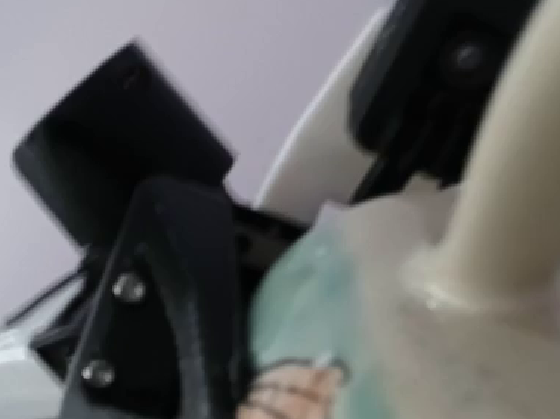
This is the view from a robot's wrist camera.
Estimate how far from the lens the spot at (318, 210) is.
(1) 21.4 cm
(2) 14.0 cm
Answer:
1
Estimate how far from the lens the spot at (108, 90) is.
(1) 25.0 cm
(2) 36.8 cm
Answer:
1
Estimate how far from the lens the spot at (160, 139) is.
(1) 25.6 cm
(2) 44.6 cm
(3) 14.7 cm
(4) 77.9 cm
Answer:
1
Estimate how far from the lens the spot at (446, 98) is.
(1) 18.6 cm
(2) 35.0 cm
Answer:
1
Estimate how far from the lens the spot at (77, 34) is.
(1) 76.7 cm
(2) 42.8 cm
Answer:
1
